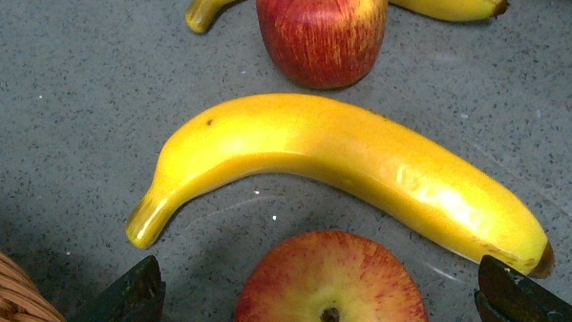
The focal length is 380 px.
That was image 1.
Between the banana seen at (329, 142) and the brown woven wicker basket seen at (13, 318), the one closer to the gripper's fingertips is the banana.
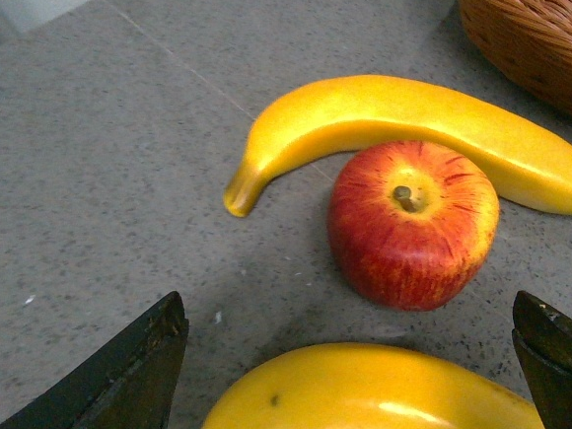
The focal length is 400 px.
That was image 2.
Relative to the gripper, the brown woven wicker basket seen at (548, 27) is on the right.
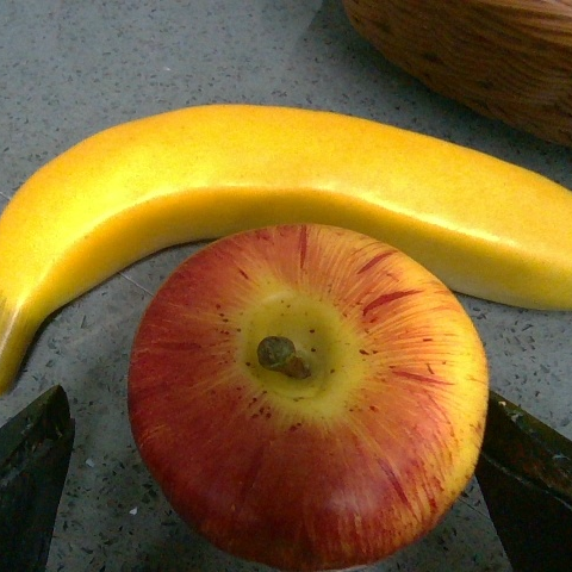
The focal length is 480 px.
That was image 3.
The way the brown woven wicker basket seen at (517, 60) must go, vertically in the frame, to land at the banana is down.
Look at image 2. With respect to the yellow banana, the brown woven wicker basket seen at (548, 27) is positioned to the right in the frame.
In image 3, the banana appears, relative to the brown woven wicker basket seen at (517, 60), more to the left.
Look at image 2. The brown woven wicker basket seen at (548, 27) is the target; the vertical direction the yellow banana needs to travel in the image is up.
